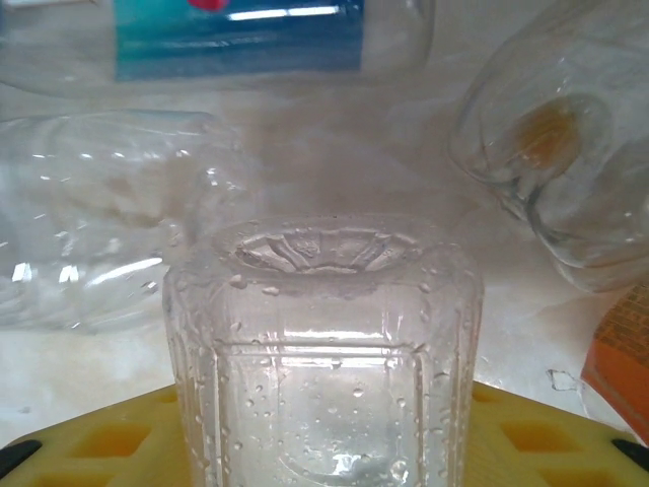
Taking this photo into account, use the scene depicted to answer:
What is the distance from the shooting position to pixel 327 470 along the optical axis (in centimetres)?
6.2

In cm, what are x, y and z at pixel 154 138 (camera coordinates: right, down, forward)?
(-6.3, -4.0, 14.7)

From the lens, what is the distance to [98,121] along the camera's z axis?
150 millimetres

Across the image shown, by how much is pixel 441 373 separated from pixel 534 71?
0.336ft

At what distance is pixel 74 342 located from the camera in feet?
0.563

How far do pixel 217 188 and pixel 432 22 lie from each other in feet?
0.295

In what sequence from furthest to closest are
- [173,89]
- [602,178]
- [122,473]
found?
[173,89]
[602,178]
[122,473]

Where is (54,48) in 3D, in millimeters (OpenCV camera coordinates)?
(-101, -75, 148)

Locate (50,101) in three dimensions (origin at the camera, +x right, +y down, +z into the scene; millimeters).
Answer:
(-106, -56, 153)

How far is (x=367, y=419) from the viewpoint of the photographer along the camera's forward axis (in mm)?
61

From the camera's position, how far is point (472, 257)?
0.132m

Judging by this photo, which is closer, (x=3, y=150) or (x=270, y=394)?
(x=270, y=394)

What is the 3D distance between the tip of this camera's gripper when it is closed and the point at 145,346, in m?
0.104

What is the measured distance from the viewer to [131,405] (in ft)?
0.250

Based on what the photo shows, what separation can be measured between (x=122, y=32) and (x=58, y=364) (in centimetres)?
14.1

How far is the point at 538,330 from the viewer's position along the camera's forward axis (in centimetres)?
13.3

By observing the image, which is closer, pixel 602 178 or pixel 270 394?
pixel 270 394

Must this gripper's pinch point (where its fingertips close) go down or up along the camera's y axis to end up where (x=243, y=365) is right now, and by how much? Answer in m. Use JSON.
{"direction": "up", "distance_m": 0.017}

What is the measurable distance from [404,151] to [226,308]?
9.0 cm

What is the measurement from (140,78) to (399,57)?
9.2 cm

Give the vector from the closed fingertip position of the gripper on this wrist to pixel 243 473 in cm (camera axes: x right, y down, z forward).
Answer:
(-1.3, 0.1, -3.0)

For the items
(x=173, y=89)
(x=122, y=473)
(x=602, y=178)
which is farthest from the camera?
(x=173, y=89)

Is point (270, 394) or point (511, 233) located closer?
point (270, 394)

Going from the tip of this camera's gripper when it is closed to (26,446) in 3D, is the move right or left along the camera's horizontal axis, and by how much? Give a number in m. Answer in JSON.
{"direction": "left", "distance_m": 0.048}

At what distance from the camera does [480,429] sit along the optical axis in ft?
0.222

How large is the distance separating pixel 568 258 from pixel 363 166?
0.072 meters

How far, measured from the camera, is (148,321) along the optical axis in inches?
6.38
